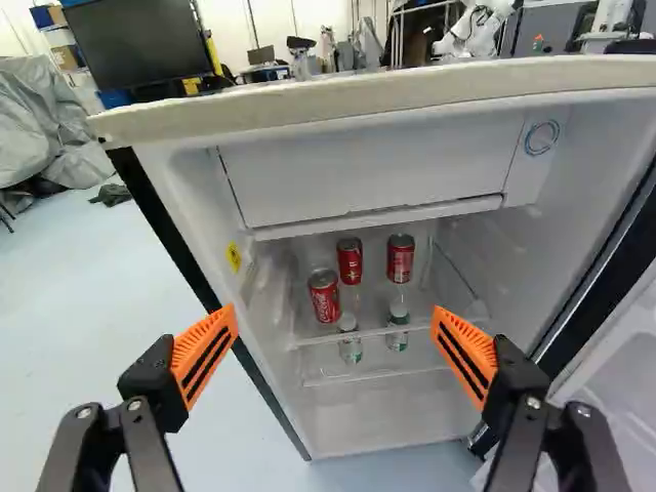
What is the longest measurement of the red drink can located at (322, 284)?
About 10.7 cm.
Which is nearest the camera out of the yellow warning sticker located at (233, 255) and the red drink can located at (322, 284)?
The yellow warning sticker, it seems.
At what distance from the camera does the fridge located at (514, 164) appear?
Depth: 29.5 cm.
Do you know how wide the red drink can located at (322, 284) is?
Looks like 5.1 cm.
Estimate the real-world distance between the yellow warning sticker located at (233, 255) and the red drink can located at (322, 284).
Straight line: 19.2 cm.
